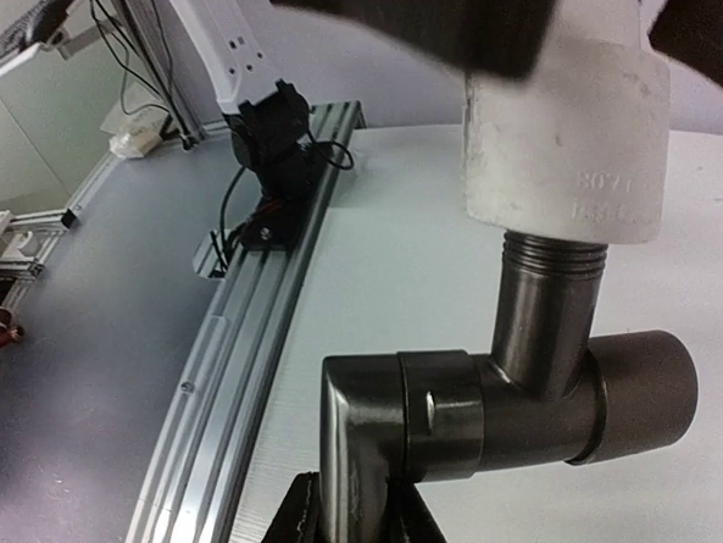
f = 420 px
<question>Out of the spot at (132, 35) and the faucet at pixel (505, 405), which one is the farther away?
A: the spot at (132, 35) B: the faucet at pixel (505, 405)</question>
<answer>A: the spot at (132, 35)</answer>
<question>Pick the nearer of the fitting at pixel (568, 120) and the spot at (78, 245).
A: the fitting at pixel (568, 120) B: the spot at (78, 245)</question>
<answer>A: the fitting at pixel (568, 120)</answer>
<question>Is it the spot at (478, 260) or the spot at (89, 177) that's closer to the camera?
A: the spot at (478, 260) B: the spot at (89, 177)</question>
<answer>A: the spot at (478, 260)</answer>
<question>Taking depth into account, what's the distance between the fitting at pixel (568, 120) and the faucet at pixel (505, 405)?
A: 29 mm B: 93 mm C: 52 mm D: 165 mm</question>
<answer>C: 52 mm</answer>
